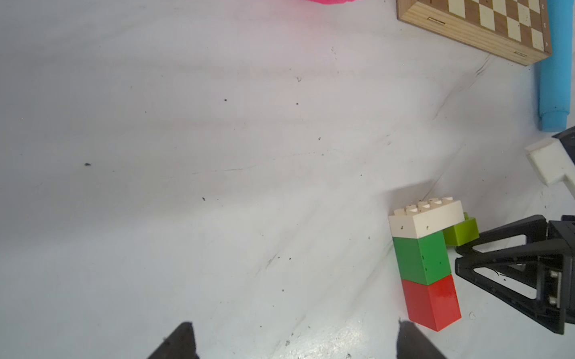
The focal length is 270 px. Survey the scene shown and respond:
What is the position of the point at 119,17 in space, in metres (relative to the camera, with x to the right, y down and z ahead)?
(-0.116, -0.105, 0.194)

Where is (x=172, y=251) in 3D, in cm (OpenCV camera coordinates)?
(-7.8, 4.7, 18.7)

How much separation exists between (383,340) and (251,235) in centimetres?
15.2

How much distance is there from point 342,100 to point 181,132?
0.471ft

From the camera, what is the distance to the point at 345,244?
0.235 m

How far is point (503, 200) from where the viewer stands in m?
0.318

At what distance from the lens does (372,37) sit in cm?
27.5

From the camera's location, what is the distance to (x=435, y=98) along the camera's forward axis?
0.974ft

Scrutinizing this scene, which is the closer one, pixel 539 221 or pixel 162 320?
pixel 162 320

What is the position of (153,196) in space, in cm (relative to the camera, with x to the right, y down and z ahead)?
(-9.0, 1.1, 18.7)

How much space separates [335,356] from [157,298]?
0.146m

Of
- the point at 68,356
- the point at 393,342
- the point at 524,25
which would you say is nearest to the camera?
the point at 68,356

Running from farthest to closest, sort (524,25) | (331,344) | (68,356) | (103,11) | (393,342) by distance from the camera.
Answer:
(524,25) > (393,342) > (331,344) > (103,11) > (68,356)

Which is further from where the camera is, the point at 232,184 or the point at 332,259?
the point at 332,259

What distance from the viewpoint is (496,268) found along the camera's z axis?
0.231 meters

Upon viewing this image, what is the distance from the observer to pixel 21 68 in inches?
6.75

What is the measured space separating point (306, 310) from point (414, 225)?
0.371 ft

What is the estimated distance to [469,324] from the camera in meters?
0.277

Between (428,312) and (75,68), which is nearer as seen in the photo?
(75,68)

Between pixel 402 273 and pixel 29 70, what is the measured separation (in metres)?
0.312

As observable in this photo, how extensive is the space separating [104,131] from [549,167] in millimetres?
313

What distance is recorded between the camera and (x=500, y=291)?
22.7 centimetres

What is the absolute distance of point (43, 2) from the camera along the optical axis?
180mm
